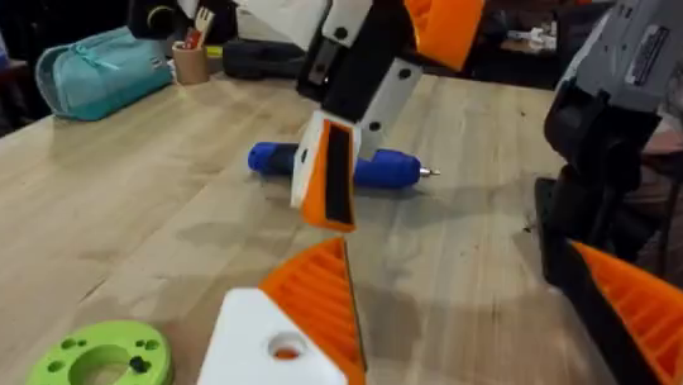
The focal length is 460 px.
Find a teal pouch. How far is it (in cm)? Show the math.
Pixel: (103, 69)
Edges: (41, 94), (164, 56)
Apparent size = sqrt((164 - 41)^2 + (94 - 56)^2) = 129 px
True size ≈ 20.7 cm
Distance from the camera = focal length * true size / apparent size = 460 * 20.7 / 129 = 73.8 cm
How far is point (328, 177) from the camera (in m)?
0.255
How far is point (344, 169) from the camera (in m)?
0.265
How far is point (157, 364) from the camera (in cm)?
31.4
